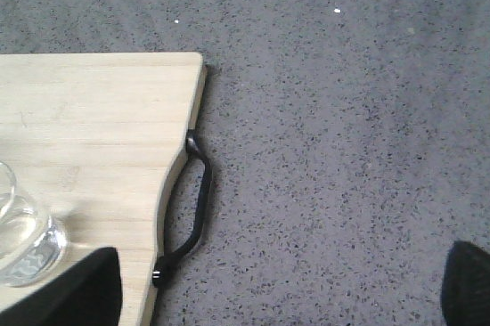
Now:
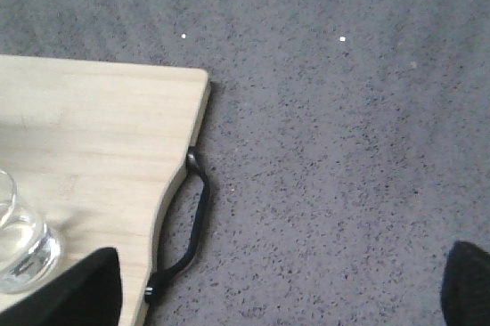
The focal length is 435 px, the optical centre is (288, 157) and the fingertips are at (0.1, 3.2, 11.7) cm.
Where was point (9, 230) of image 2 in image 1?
[12, 223]
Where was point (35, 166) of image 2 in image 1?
[36, 160]
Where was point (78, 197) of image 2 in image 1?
[81, 187]
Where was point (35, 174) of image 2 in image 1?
[36, 168]
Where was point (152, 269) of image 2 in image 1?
[159, 253]
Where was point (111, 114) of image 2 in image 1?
[109, 104]
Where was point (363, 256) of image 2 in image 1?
[369, 225]
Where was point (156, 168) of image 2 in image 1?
[156, 154]
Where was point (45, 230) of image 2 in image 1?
[50, 222]
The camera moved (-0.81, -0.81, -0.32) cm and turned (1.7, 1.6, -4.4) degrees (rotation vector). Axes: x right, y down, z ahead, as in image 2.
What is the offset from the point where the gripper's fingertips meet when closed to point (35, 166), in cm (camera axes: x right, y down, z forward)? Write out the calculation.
In image 1: (36, 160)
Lens distortion: small
Corrected for the turn = (36, 160) rotated by (-1.7, -1.6, 4.4) degrees = (20, 153)
Disparity in x = 20 − 35 = -15 px
Pixels from centre = 20 − 288 = -268 px
Depth = (focal length × move right − pixels from centre × move ahead) ÷ disparity = (435 × (-0.81) − (-268) × (-0.32)) ÷ (-15) = (-352.35 − 85.76) ÷ (-15) = -438.11 ÷ (-15) = 29.2 cm
Right of the camera ≈ -16.8 cm
Down from the camera ≈ 0.6 cm
From the fingertips = (right, down, depth) − fingertips = (-16.8, 0.6, 29.2) − (0.1, 3.2, 11.7) = (-16.9, -2.6, 17.5) cm
Between the fingers? no
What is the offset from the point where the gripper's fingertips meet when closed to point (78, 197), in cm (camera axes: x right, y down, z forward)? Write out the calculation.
In image 1: (81, 187)
Lens distortion: small
Corrected for the turn = (81, 187) rotated by (-1.7, -1.6, 4.4) degrees = (63, 184)
Disparity in x = 63 − 78 = -15 px
Pixels from centre = 63 − 288 = -225 px
Depth = (focal length × move right − pixels from centre × move ahead) ÷ disparity = (435 × (-0.81) − (-225) × (-0.32)) ÷ (-15) = (-352.35 − 72) ÷ (-15) = -424.35 ÷ (-15) = 28.3 cm
Right of the camera ≈ -13.5 cm
Down from the camera ≈ 2.6 cm
From the fingertips = (right, down, depth) − fingertips = (-13.5, 2.6, 28.3) − (0.1, 3.2, 11.7) = (-13.6, -0.6, 16.6) cm
Between the fingers? no
